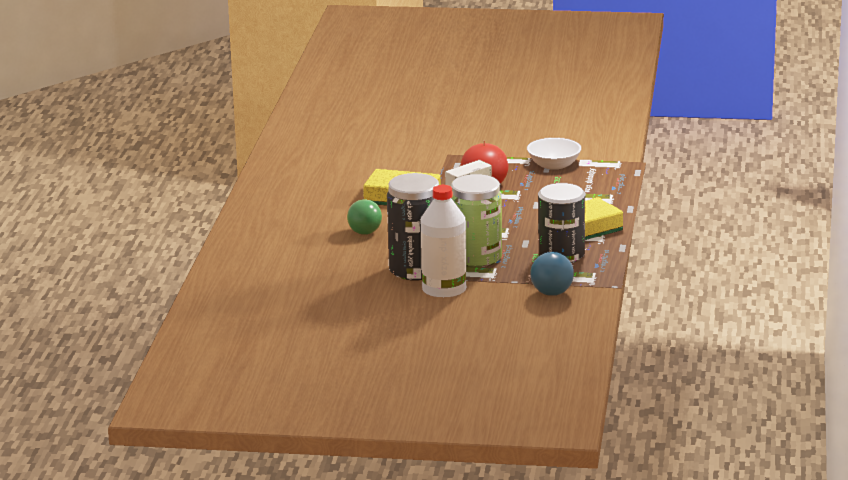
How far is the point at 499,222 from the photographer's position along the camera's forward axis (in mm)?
3974

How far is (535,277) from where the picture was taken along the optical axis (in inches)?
152.07

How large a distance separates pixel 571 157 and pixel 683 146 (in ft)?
7.030

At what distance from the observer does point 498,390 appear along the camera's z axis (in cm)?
360.8

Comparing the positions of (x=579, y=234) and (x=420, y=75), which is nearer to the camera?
(x=579, y=234)

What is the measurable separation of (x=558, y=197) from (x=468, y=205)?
14.3 centimetres

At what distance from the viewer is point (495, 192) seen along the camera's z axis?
3.949 metres

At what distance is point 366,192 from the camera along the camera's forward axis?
4217mm

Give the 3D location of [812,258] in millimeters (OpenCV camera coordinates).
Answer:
(887, 42, 5788)

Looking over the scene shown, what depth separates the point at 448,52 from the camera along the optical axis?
489.2 centimetres

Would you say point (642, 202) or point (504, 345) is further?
point (642, 202)

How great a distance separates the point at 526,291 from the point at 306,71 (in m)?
1.062

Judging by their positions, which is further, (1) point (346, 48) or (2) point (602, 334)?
(1) point (346, 48)

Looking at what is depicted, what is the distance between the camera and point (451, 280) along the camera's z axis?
12.733ft

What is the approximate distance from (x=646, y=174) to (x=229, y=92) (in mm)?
1243

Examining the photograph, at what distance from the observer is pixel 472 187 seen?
3950mm

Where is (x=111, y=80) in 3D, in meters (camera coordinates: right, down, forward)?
(-0.856, -0.437, 6.941)
